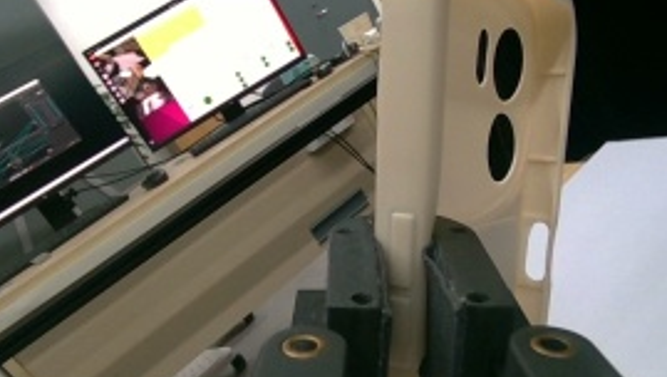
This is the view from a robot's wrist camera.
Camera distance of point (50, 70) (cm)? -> 161cm
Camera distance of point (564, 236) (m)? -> 0.48m
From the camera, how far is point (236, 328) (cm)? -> 217cm
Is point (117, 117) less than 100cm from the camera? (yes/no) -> no
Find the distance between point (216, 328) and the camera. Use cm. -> 145cm
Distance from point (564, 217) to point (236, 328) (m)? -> 1.85m
